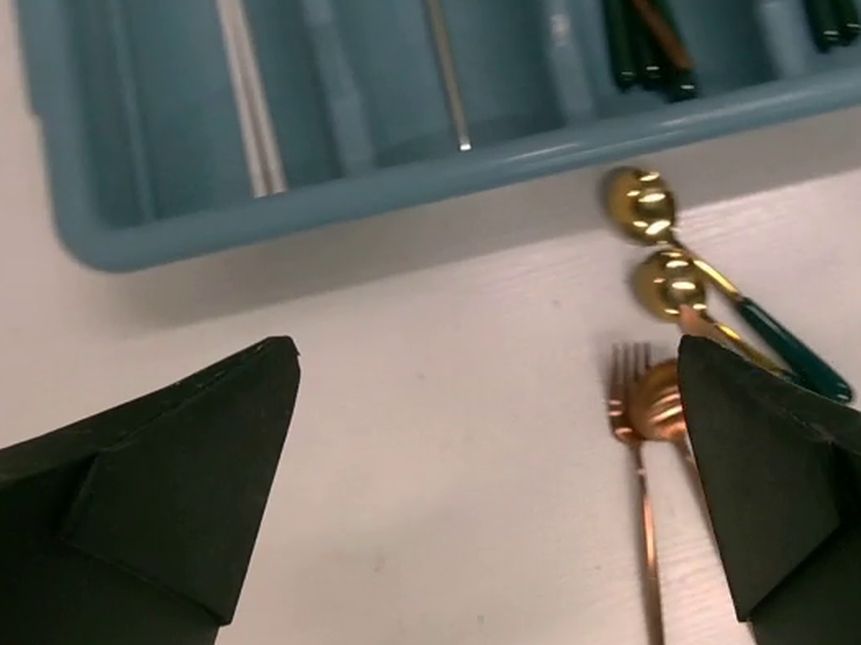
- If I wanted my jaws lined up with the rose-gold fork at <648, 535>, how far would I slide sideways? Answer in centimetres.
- right by 8.5 centimetres
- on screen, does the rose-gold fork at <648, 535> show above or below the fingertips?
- below
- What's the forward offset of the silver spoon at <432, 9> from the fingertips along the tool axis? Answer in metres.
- 0.294 metres
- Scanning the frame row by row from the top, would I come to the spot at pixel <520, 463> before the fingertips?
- no
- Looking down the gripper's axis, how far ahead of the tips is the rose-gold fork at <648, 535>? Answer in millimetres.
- 33 millimetres
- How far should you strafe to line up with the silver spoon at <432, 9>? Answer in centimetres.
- left by 4.0 centimetres
